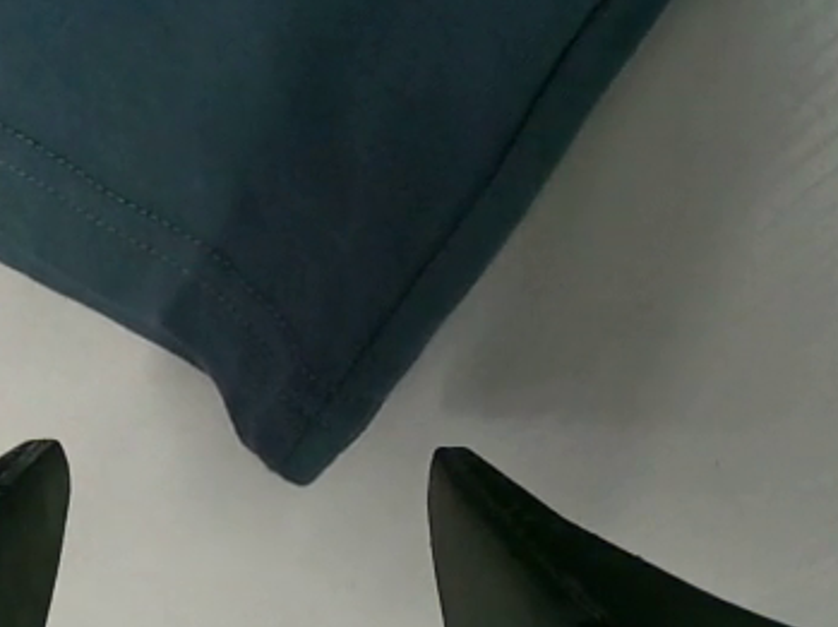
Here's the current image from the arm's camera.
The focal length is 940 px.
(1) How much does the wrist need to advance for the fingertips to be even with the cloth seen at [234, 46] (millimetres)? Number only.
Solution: 38
